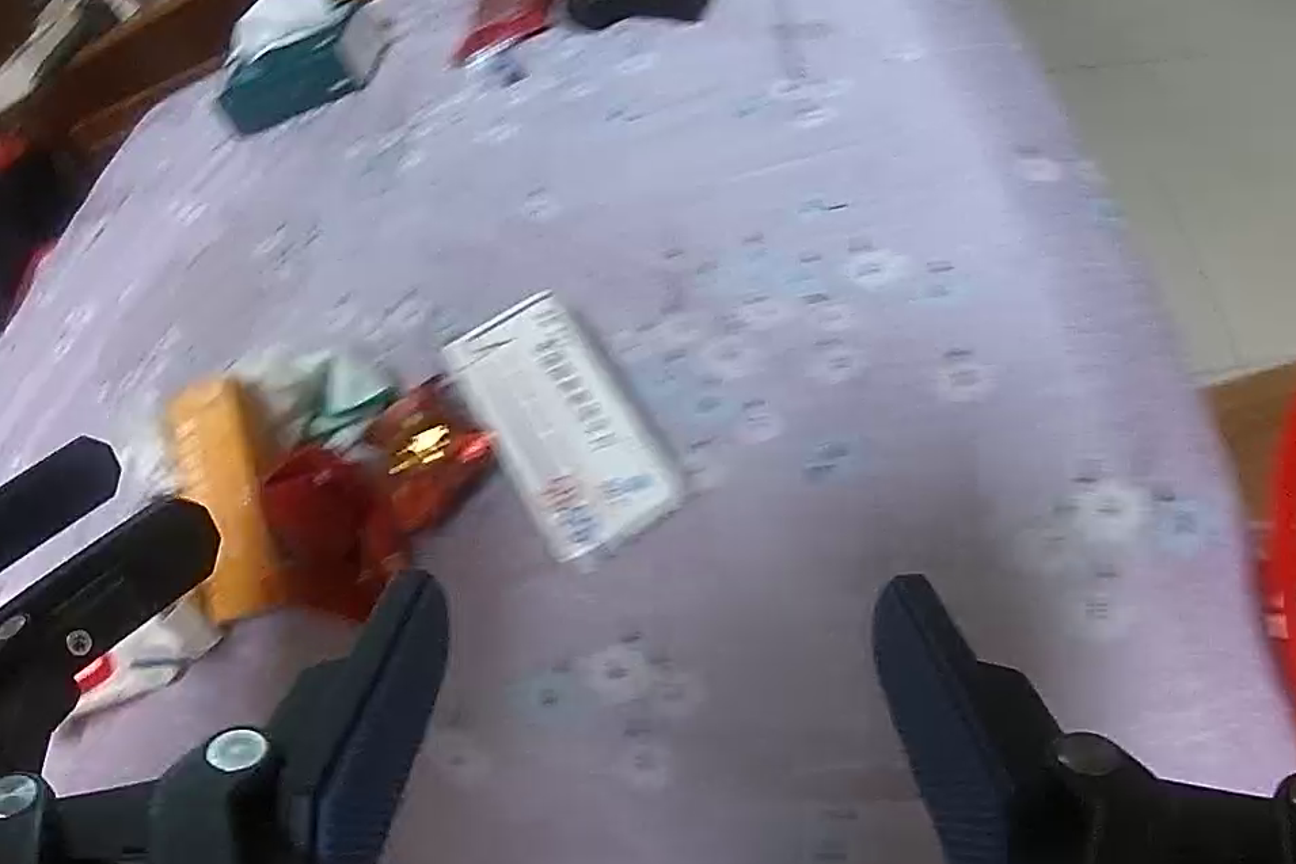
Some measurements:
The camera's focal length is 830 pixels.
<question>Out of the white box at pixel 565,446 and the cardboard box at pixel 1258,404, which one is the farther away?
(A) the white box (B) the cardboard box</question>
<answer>(B)</answer>
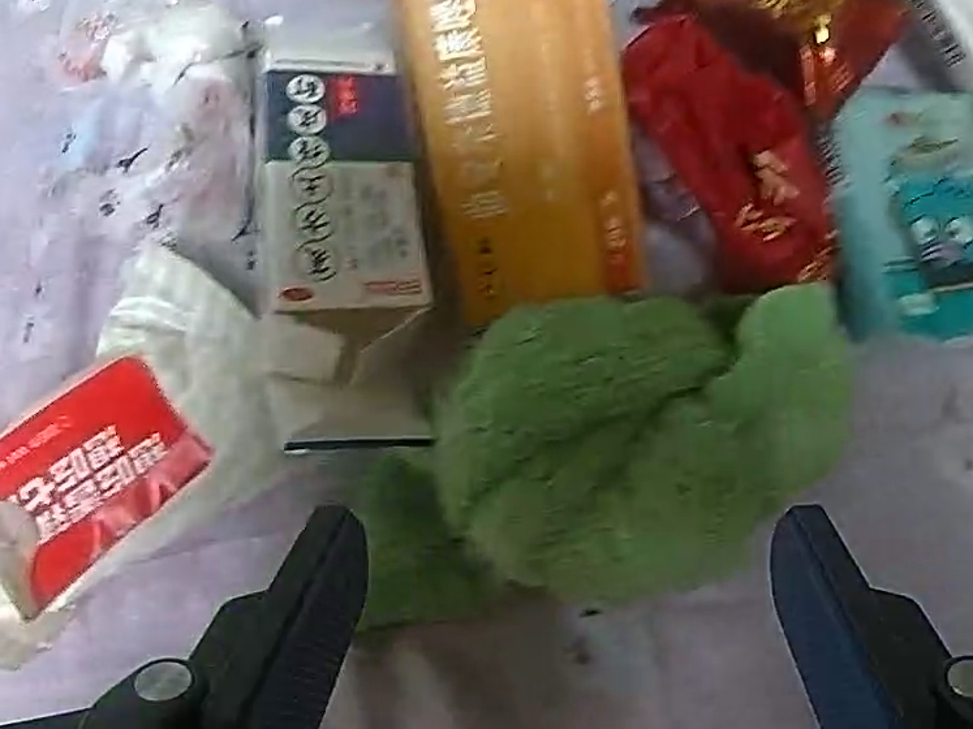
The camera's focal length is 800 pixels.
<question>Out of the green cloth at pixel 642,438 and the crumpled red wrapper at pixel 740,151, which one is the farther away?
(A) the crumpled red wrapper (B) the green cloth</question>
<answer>(A)</answer>
